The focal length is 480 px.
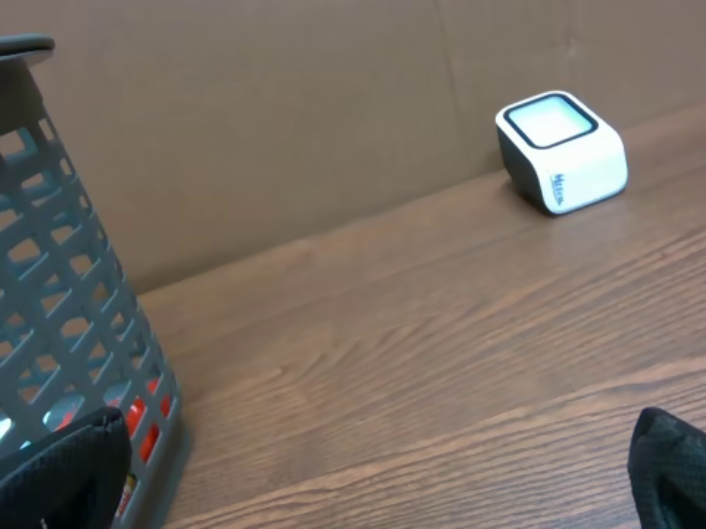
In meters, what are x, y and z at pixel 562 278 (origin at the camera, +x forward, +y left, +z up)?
(0.387, -0.173, -0.012)

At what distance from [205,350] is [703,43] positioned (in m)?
0.679

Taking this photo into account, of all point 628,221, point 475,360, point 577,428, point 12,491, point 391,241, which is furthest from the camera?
point 391,241

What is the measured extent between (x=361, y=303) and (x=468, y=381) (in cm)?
15.3

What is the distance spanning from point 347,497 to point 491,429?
95 millimetres

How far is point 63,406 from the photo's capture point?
0.252m

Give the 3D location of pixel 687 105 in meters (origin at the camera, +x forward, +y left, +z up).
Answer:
(0.592, -0.429, 0.205)

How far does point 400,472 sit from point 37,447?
24.6 cm

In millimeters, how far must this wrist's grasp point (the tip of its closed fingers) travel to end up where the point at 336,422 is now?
253

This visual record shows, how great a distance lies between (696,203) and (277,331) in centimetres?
40.0

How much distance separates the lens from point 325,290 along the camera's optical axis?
1.638 feet

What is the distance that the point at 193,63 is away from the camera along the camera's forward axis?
1.806ft

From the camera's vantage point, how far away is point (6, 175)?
23.4cm

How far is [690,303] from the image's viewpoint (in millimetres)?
317

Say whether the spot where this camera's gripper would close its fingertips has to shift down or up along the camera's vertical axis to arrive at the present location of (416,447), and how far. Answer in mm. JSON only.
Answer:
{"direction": "down", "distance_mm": 80}

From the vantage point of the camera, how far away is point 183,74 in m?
0.555

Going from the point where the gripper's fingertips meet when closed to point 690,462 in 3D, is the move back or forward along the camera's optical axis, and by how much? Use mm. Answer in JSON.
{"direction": "back", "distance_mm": 25}

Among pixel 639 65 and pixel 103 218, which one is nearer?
pixel 639 65

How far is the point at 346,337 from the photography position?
41.7 centimetres

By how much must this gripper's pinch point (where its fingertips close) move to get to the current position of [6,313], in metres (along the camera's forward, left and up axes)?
(0.123, 0.157, 0.012)

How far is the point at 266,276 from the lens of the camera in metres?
0.572

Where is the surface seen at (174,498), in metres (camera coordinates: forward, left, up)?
(0.326, 0.121, -0.159)

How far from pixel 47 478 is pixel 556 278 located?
0.384 meters

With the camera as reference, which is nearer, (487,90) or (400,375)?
(400,375)

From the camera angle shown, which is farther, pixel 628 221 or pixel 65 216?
pixel 628 221

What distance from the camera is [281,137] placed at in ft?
1.942

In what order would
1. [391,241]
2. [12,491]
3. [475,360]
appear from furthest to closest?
[391,241]
[475,360]
[12,491]
